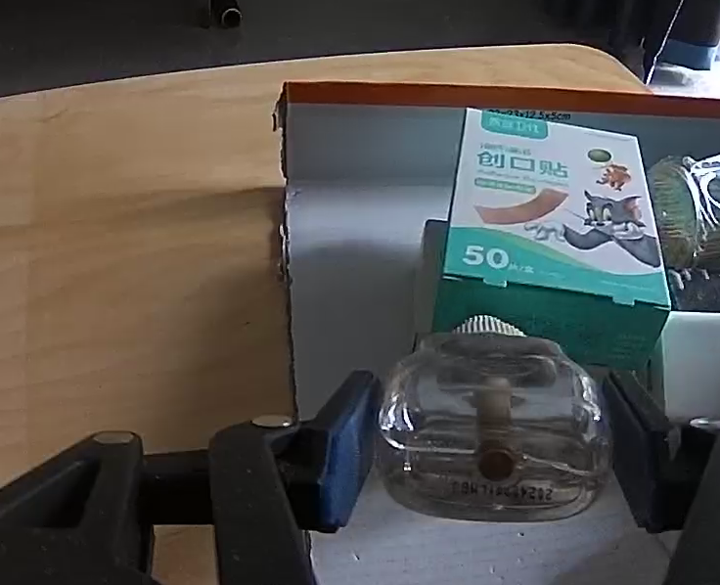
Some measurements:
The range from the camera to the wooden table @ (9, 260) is twenty-nine centimetres.
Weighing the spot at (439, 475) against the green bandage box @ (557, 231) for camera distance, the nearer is the spot at (439, 475).
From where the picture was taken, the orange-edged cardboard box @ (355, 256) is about thirty centimetres away.
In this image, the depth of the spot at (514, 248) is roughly twenty-two centimetres.
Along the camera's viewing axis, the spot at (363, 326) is twenty-seven centimetres out.
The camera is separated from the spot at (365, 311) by twenty-eight centimetres.
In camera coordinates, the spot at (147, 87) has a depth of thirty-nine centimetres.
